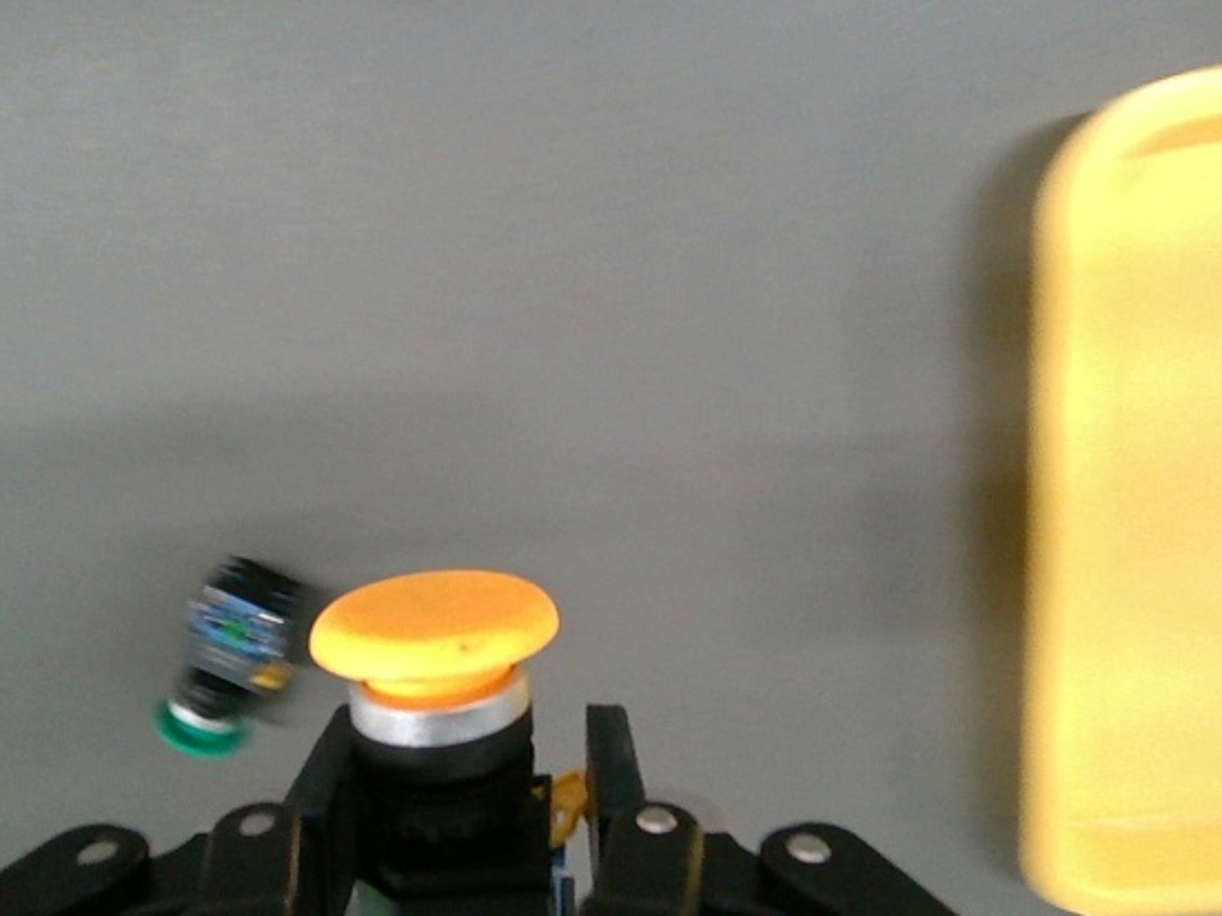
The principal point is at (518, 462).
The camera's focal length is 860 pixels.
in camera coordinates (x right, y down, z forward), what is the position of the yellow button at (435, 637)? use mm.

[-12, 26, 127]

